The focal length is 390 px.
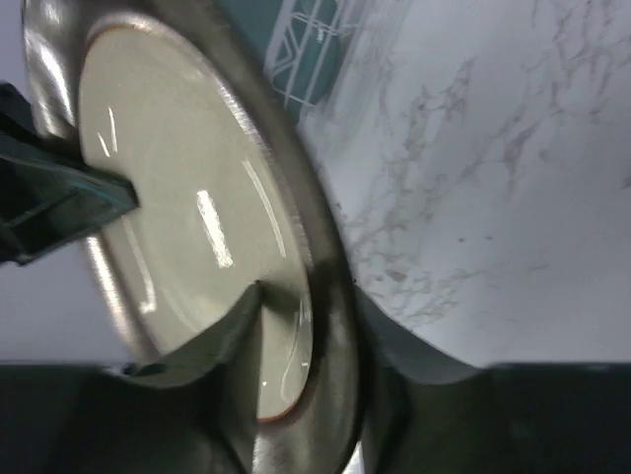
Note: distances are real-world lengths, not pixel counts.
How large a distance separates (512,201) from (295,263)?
200 mm

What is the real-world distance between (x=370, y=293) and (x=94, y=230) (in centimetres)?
23.5

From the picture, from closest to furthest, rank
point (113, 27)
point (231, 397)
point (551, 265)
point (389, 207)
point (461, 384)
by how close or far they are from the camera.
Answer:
point (461, 384)
point (231, 397)
point (113, 27)
point (551, 265)
point (389, 207)

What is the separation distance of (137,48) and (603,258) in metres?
0.245

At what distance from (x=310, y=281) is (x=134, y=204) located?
142 millimetres

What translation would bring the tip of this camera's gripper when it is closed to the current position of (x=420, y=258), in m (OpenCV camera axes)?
(0.089, -0.004, 0.167)

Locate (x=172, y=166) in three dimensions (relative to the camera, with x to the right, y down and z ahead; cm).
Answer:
(-6.0, -3.0, 16.3)

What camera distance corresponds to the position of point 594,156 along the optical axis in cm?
21.9

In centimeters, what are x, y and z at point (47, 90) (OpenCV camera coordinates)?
(-13.5, -7.5, 19.4)

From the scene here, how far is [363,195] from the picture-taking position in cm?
39.7

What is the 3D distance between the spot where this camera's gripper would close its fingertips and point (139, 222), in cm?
11.1

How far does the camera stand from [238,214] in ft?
0.451

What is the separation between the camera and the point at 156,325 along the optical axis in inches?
8.71

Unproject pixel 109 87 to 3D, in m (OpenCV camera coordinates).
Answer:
(-0.090, -0.066, 0.168)

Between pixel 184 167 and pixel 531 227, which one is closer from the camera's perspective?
pixel 184 167

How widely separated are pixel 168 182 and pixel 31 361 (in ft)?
2.883

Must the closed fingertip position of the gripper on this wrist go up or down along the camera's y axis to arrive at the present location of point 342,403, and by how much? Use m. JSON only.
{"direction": "down", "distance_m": 0.025}

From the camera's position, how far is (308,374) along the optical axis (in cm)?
11.9

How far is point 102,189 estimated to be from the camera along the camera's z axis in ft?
0.665

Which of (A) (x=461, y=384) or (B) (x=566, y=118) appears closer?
(A) (x=461, y=384)

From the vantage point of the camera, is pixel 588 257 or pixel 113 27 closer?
pixel 113 27

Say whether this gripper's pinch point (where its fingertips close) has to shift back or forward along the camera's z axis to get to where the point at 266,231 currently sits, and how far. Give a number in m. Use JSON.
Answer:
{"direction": "back", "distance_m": 0.023}

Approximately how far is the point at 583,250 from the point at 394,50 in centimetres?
27.7

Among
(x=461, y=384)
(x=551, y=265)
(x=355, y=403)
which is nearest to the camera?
(x=461, y=384)

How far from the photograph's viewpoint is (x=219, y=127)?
12.7cm

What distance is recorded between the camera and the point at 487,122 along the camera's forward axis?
285mm

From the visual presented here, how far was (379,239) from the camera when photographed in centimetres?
36.5
